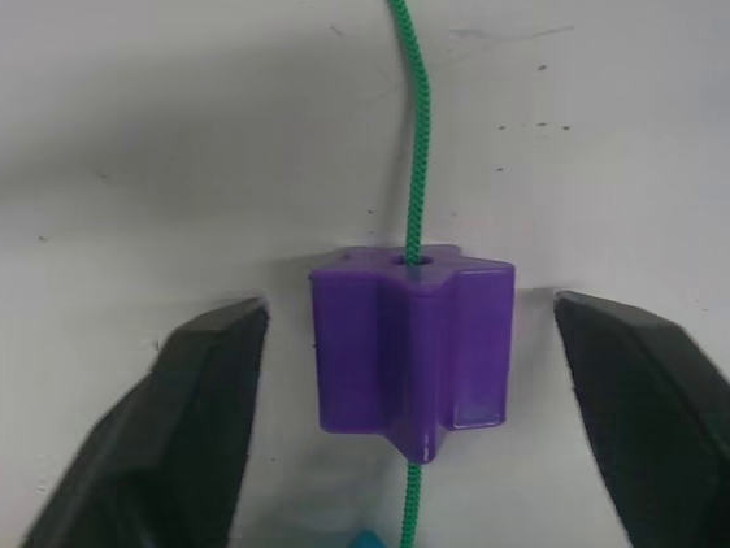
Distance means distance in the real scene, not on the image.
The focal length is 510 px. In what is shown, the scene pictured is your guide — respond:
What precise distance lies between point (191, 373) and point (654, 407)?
0.206 ft

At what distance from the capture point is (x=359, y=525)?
113mm

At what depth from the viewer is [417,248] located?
9.8cm

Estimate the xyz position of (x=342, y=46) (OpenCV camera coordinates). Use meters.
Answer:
(-0.004, -0.043, 0.096)

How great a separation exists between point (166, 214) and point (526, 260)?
74 mm

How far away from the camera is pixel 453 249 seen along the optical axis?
103 mm

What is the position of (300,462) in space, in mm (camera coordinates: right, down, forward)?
(-14, 40, 110)

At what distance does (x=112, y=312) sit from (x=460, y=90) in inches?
3.28

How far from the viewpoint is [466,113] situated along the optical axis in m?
0.100

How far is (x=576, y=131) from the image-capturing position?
0.102 meters

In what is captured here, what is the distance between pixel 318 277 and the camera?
0.289ft

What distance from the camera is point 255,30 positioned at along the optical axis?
0.310 feet

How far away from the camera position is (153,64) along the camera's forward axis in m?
0.095

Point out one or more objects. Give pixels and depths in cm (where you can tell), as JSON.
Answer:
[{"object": "purple block", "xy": [412, 346], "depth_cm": 8.1}, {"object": "green lace", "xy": [422, 113]}]
